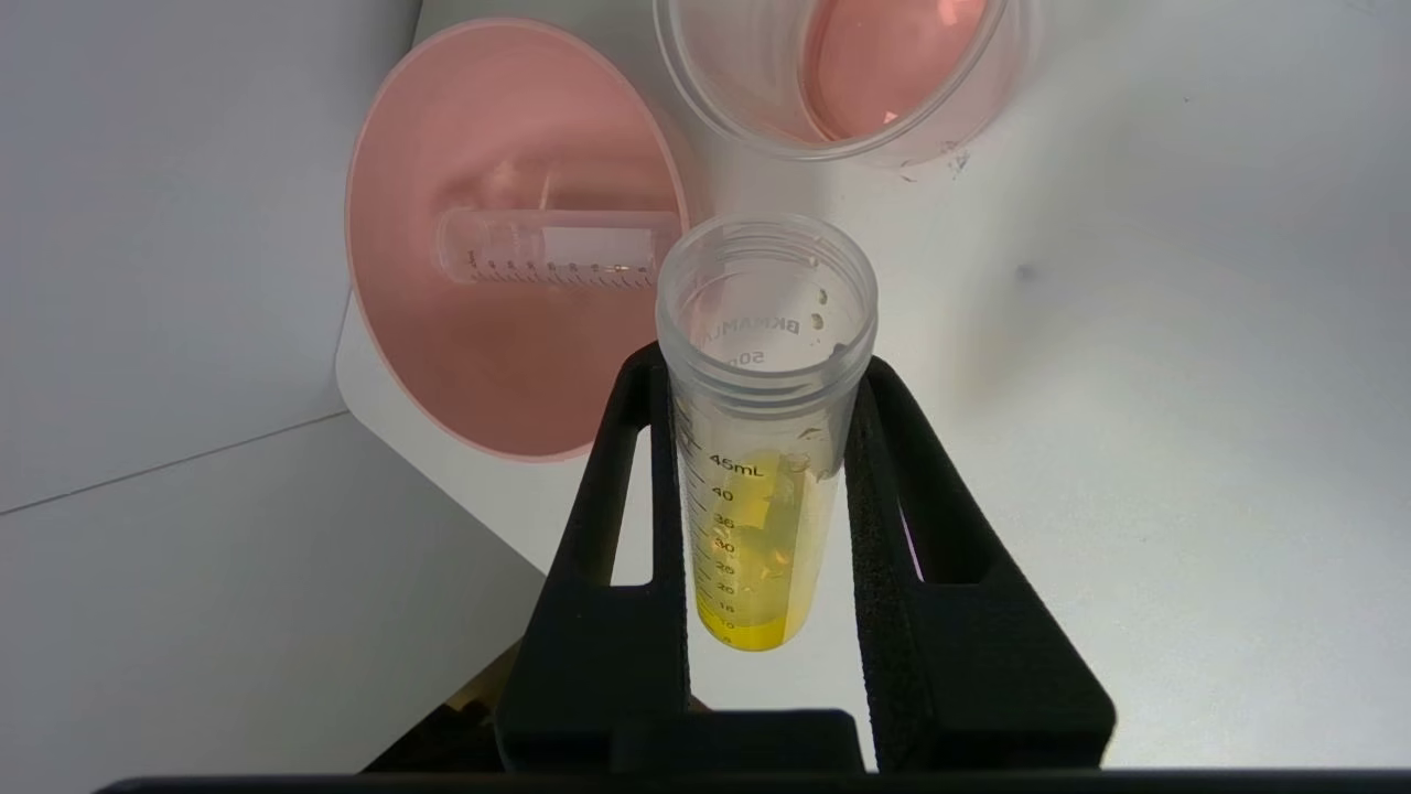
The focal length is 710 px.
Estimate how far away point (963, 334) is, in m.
0.257
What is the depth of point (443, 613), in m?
0.664
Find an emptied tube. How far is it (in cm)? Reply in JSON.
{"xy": [557, 248], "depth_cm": 26.8}
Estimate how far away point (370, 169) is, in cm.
26.7
